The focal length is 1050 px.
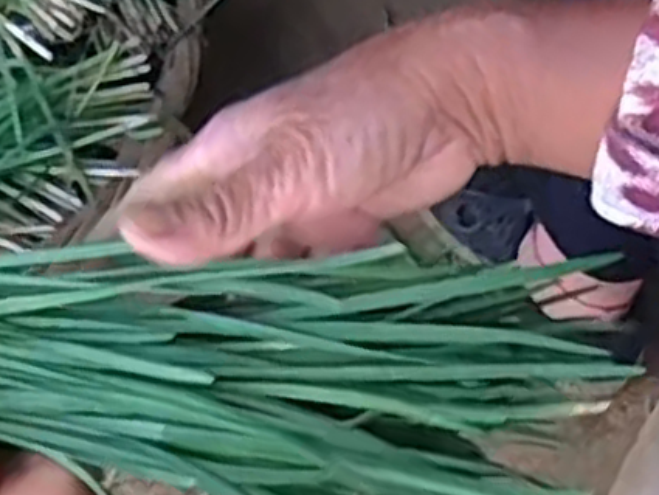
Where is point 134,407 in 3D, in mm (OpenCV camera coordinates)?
(-65, 53, 348)

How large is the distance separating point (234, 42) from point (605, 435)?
1.476ft

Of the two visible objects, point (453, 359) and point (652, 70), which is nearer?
point (652, 70)

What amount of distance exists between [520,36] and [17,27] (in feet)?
1.35

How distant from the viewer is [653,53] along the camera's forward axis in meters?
0.31

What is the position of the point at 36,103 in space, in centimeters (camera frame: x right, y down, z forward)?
(-17.4, -8.6, 63.1)

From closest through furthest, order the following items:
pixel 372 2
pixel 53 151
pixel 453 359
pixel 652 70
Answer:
1. pixel 652 70
2. pixel 453 359
3. pixel 53 151
4. pixel 372 2

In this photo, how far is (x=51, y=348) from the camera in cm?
36.2

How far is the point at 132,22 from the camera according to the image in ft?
2.22

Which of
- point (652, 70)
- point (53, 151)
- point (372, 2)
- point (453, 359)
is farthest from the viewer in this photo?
point (372, 2)

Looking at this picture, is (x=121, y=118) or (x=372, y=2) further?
(x=372, y=2)

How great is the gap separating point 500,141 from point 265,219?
0.266 ft

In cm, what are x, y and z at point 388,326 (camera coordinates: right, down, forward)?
(2.0, 2.6, 34.8)

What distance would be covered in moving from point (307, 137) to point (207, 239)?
0.144 feet

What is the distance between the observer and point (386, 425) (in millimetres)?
341

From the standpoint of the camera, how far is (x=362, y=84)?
1.065ft

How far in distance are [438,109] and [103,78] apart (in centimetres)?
37.2

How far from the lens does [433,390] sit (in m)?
0.34

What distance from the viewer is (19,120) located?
0.63m

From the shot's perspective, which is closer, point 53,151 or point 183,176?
point 183,176

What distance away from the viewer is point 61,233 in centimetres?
65.7

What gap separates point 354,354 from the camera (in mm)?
346

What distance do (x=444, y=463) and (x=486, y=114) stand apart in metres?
0.11
